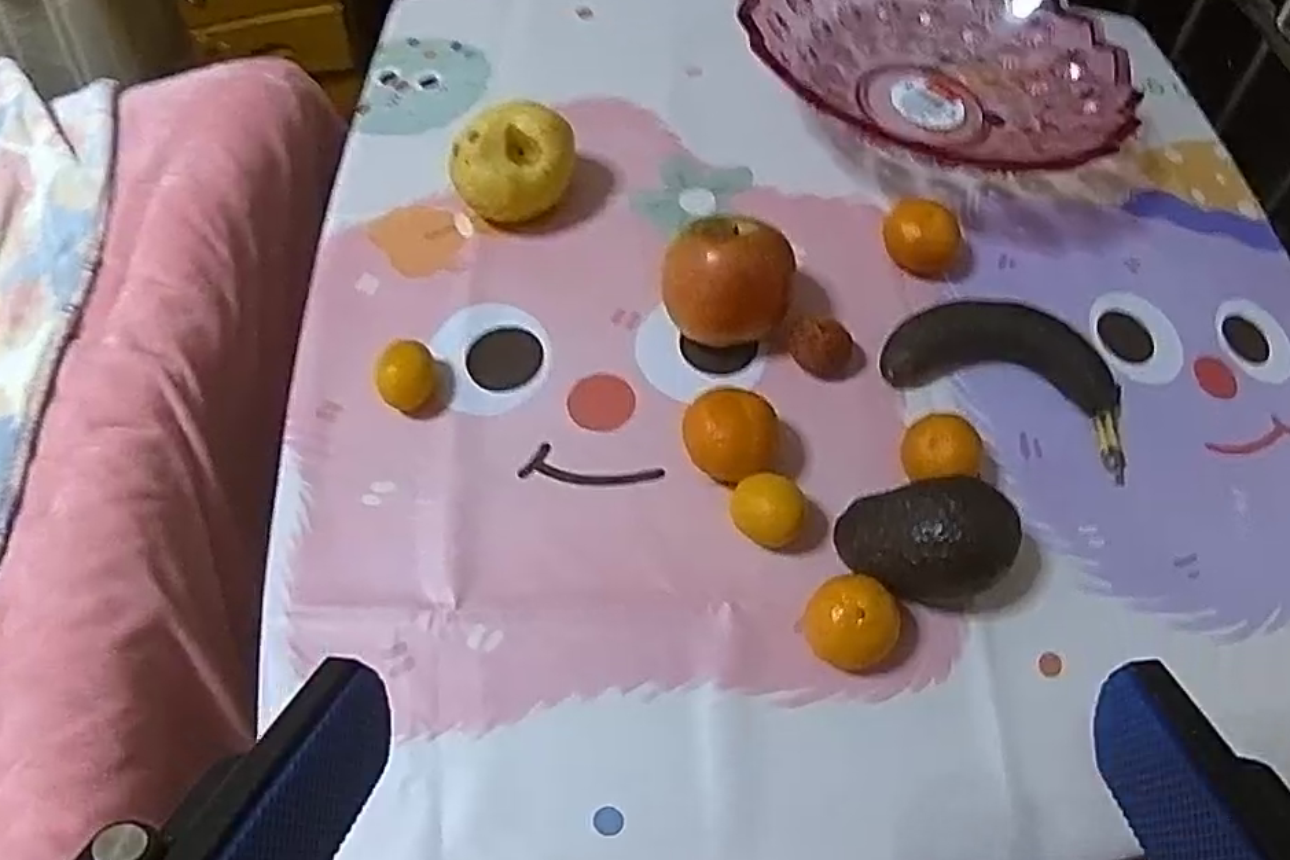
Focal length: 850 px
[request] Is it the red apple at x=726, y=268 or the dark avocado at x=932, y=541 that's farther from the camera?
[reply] The red apple
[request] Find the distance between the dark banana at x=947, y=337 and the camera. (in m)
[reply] 0.429 meters
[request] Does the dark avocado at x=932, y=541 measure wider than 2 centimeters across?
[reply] Yes
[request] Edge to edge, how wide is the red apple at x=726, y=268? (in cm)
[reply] 6.4 centimeters
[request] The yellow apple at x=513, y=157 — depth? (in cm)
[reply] 43.8 centimeters
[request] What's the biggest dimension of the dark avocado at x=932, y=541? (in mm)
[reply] 82 millimeters
